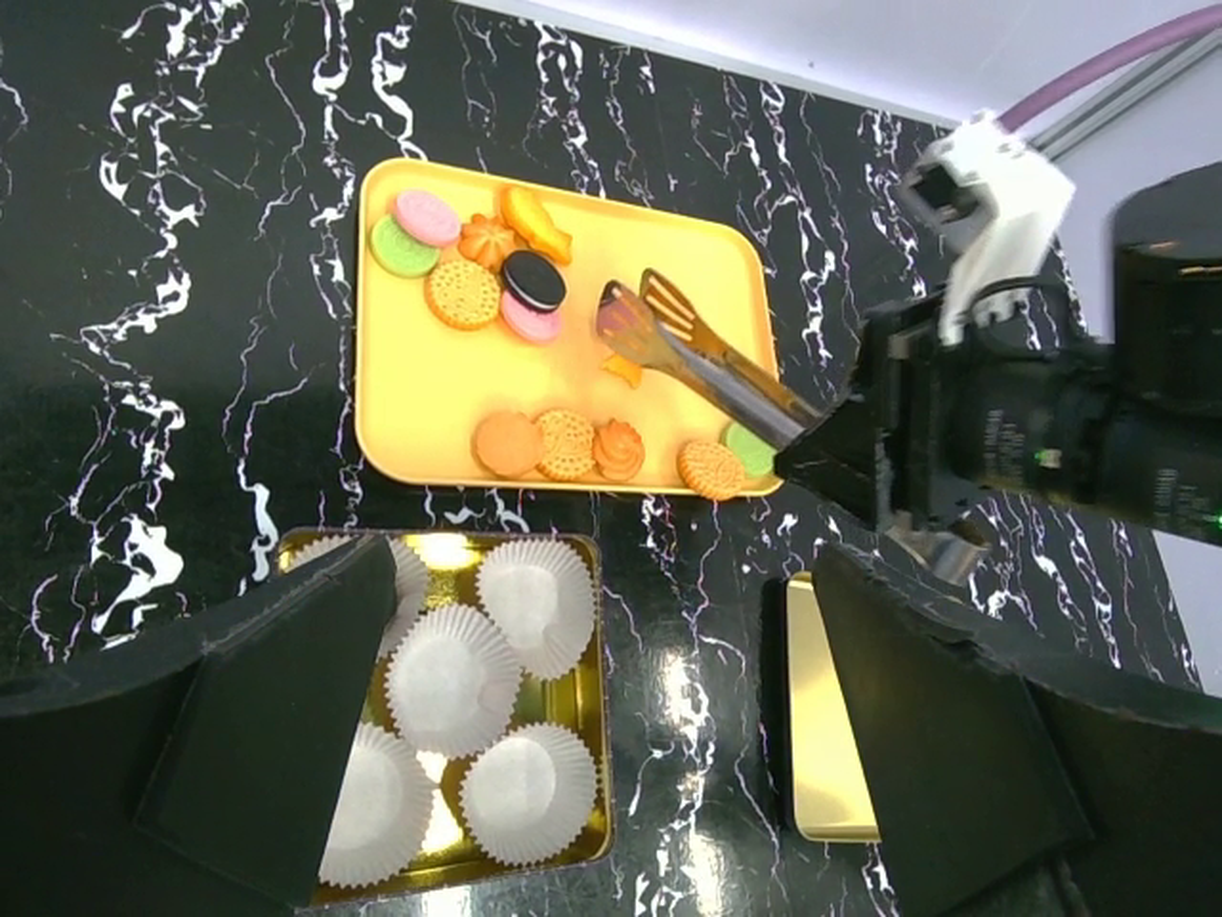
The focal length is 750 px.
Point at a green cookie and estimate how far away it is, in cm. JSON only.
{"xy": [405, 256], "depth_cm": 46.9}
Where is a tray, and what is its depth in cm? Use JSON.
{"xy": [430, 377], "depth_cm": 46.2}
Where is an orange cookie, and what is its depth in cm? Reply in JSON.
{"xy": [711, 469], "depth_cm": 50.8}
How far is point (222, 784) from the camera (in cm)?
8.6
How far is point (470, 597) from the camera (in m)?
0.405
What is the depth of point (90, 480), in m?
0.372
